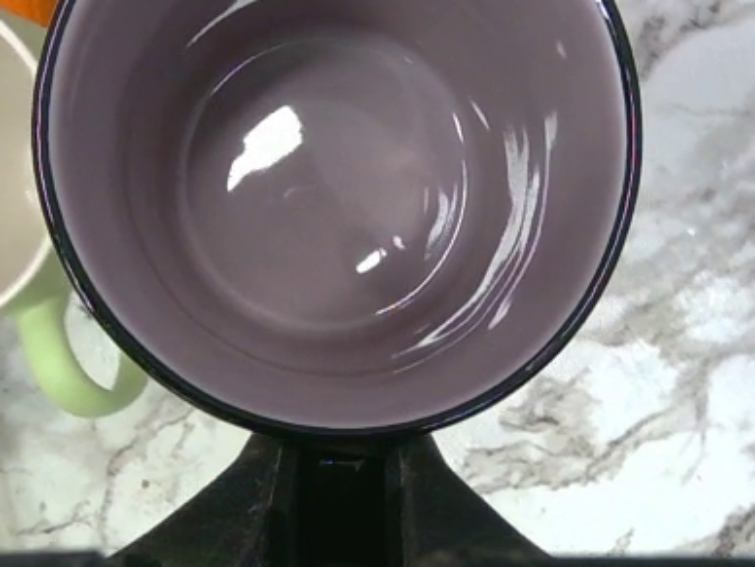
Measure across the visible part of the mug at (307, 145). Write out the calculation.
True size ≈ 8.7 cm
Opposite edges: (34, 145), (639, 145)
Size in pixels = 639 − 34 = 605 px
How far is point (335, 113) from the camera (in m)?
0.14
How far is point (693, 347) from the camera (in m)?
0.27
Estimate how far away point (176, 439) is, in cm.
29.1
